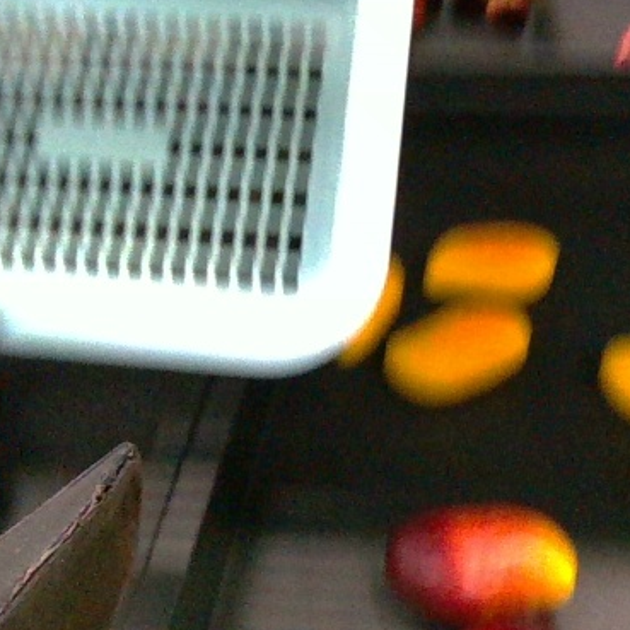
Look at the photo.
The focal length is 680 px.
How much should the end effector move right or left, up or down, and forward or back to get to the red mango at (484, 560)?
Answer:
Travel 6.5 cm right, 26.6 cm down and 21.2 cm forward.
